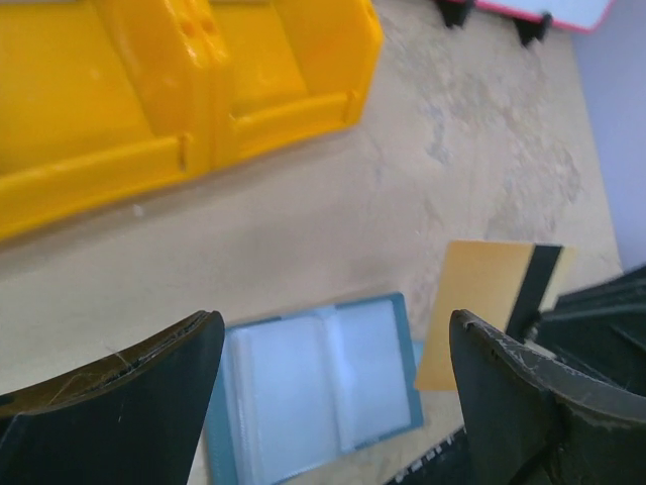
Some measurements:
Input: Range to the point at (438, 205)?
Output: 15.6 inches
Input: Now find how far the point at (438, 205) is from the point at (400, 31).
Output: 6.5 inches
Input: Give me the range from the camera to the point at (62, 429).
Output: 2.7 inches
